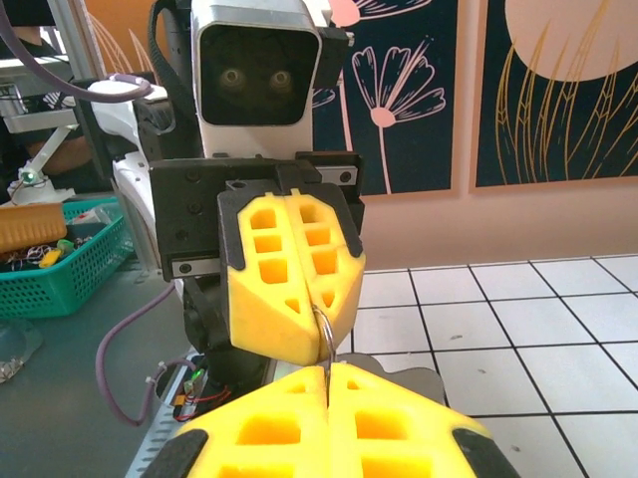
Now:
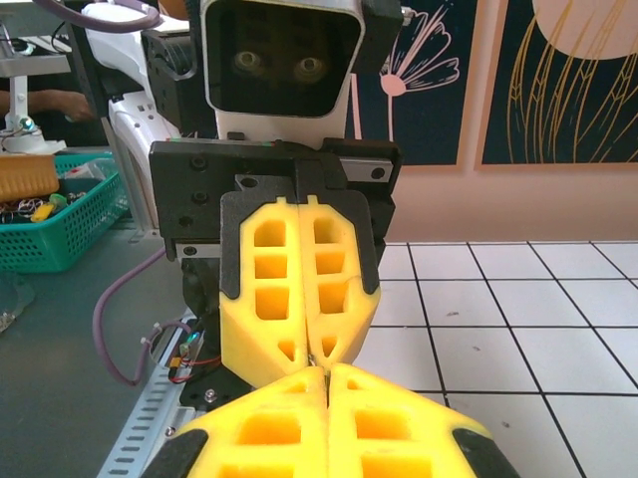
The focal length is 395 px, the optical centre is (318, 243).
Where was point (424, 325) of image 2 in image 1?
[427, 350]
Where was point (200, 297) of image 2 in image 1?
[201, 331]
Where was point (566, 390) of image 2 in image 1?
[576, 410]
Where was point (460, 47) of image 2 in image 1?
[443, 78]
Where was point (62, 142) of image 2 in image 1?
[71, 190]
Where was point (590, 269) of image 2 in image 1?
[593, 284]
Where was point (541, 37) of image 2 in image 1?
[521, 64]
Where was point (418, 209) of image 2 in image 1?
[417, 235]
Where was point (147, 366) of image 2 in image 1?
[152, 406]
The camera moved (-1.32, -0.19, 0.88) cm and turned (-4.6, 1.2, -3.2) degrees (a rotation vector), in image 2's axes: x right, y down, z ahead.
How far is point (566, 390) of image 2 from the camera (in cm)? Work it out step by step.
Same point in image 1: (576, 410)
Lens distortion: small
With the camera's turn undone = (576, 410) rotated by (4.6, -1.2, 3.2) degrees = (548, 385)
Disparity in x = 548 - 566 = -18 px
Pixels from centre = 548 - 318 = 230 px
Depth = (focal length * move right - pixels from centre * move ahead) / disparity = (395 * (-1.32) - 230 * 0.88) / (-18) = (-521.4 - 202.4) / (-18) = -723.8 / (-18) = 40.2 cm
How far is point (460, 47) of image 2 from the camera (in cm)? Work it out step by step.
Same point in image 1: (443, 78)
Lens distortion: small
With the camera's turn undone = (443, 78) rotated by (4.6, -1.2, 3.2) degrees = (449, 48)
Disparity in x = 449 - 460 = -11 px
Pixels from centre = 449 - 318 = 131 px
Depth = (focal length * move right - pixels from centre * move ahead) / disparity = (395 * (-1.32) - 131 * 0.88) / (-11) = (-521.4 - 115.28) / (-11) = -636.68 / (-11) = 57.9 cm
